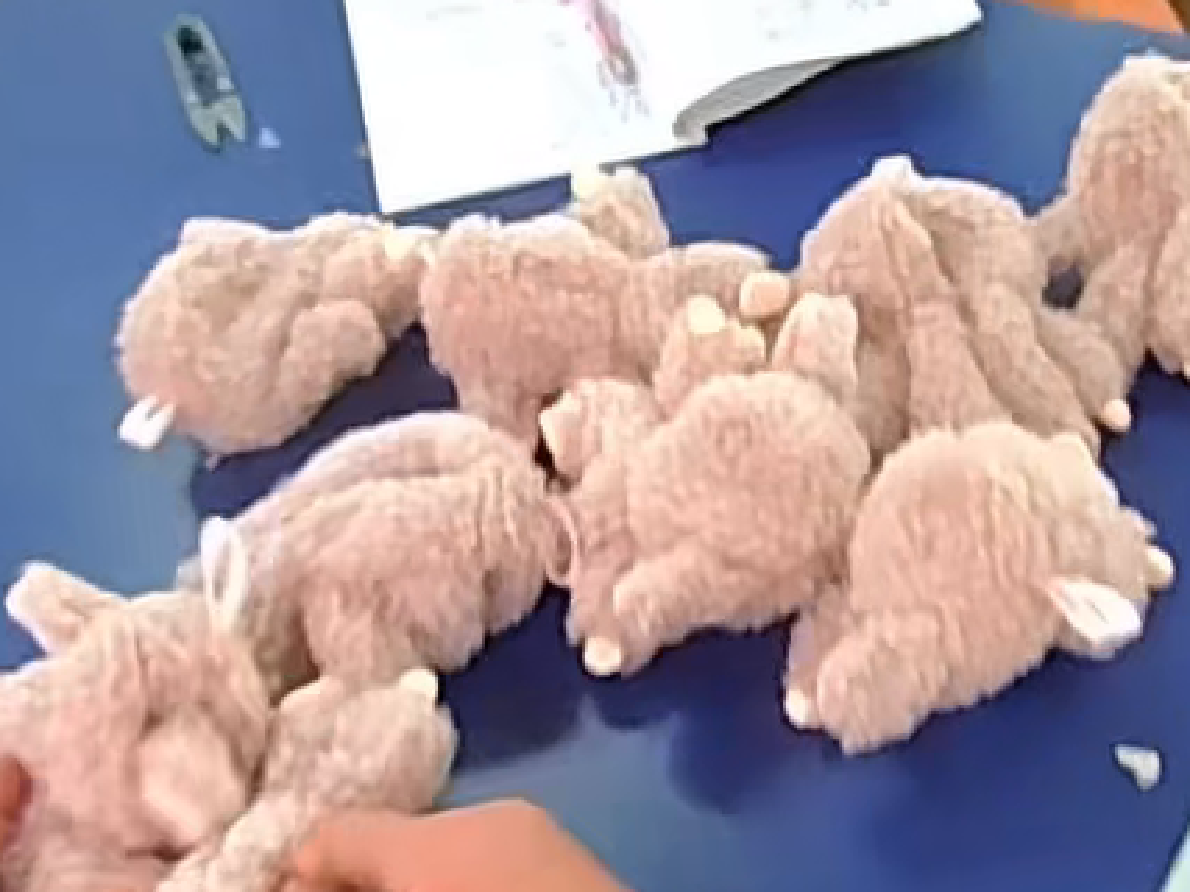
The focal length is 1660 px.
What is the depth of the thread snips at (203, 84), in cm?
78.5
